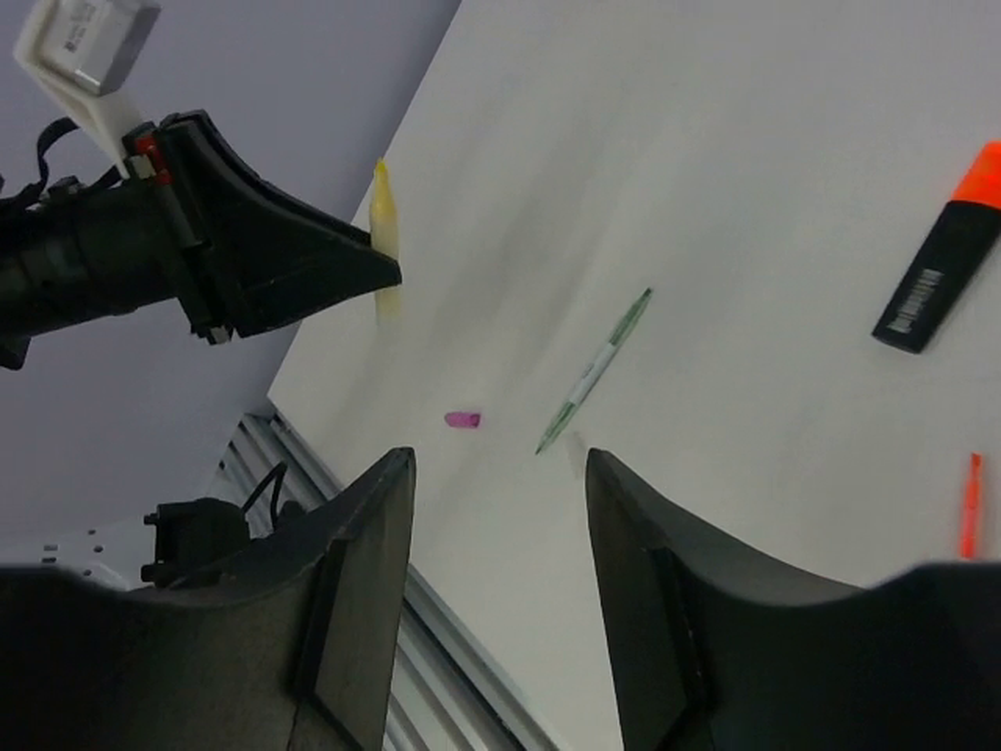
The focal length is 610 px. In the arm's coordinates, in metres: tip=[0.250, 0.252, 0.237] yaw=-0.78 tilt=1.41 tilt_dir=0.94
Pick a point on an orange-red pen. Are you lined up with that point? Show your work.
Orange-red pen: pixel (972, 504)
Where the gripper would land if it went straight down: (812, 578)
Error right in the image ≈ 0.072 m
Error up in the image ≈ 0.021 m
Image right, in the arm's axes = (cos(yaw), sin(yaw)) = (cos(-0.78), sin(-0.78)) = (0.711, -0.703)
Image up, in the arm's axes = (-sin(yaw), cos(yaw)) = (0.703, 0.711)
Move = error right * image right + error up * image up = 0.072 * (0.711, -0.703) + 0.021 * (0.703, 0.711) = (0.066, -0.036) m
Target = tip + move = (0.250, 0.252) + (0.066, -0.036) = (0.316, 0.216) m
Length of the move = sqrt(0.066^2 + (-0.036)^2) = 0.075 m
Lined up (within 0.02 m)? 0.075 >= 0.02, so no
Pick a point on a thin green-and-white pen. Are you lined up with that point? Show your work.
Thin green-and-white pen: pixel (631, 319)
Where the gripper would land if it went straight down: (812, 578)
Error right in the image ≈ -0.076 m
Error up in the image ≈ 0.178 m
Image right, in the arm's axes = (cos(yaw), sin(yaw)) = (cos(-0.78), sin(-0.78)) = (0.711, -0.703)
Image up, in the arm's axes = (-sin(yaw), cos(yaw)) = (0.703, 0.711)
Move = error right * image right + error up * image up = -0.076 * (0.711, -0.703) + 0.178 * (0.703, 0.711) = (0.071, 0.180) m
Target = tip + move = (0.250, 0.252) + (0.071, 0.180) = (0.321, 0.432) m
Length of the move = sqrt(0.071^2 + 0.180^2) = 0.193 m
Lined up (within 0.02 m)? 0.193 >= 0.02, so no
